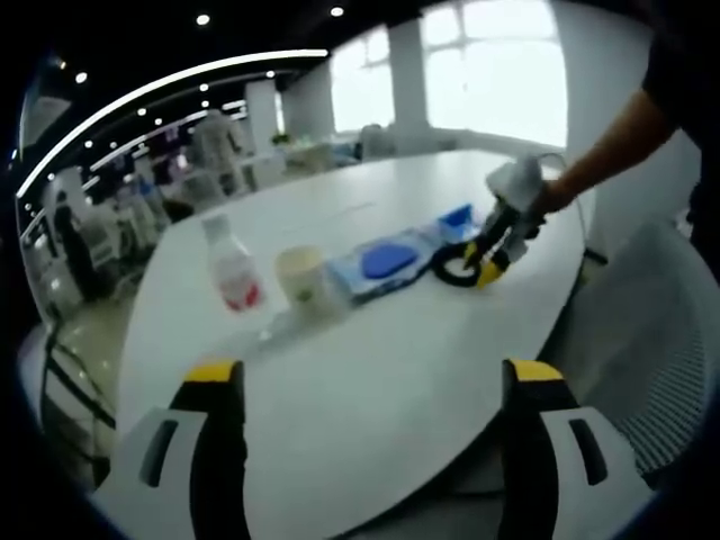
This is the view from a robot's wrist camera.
Operator: In this image, is point (367, 297) over 30 centimetres away from the camera? Reply YES or NO.
Robot: YES
Operator: Say whether point (471, 98) is located less than 460 centimetres from the camera that shot this. Reply YES or NO.
Robot: YES
Operator: Check whether point (275, 73) lies at a greater depth than point (188, 287). Reply YES or NO.
Robot: YES
Operator: quick q: point (416, 197) farther from cam than point (442, 368)? Reply YES or NO.
Robot: YES
Operator: How far away from the viewer does point (482, 163) sit? A rough figure will do. Spell it out.
Robot: one hundred twenty-six centimetres
Operator: Tell me the distance between point (275, 73) and point (367, 297). A rough figure will do. Spell it out.
Robot: five hundred ninety centimetres
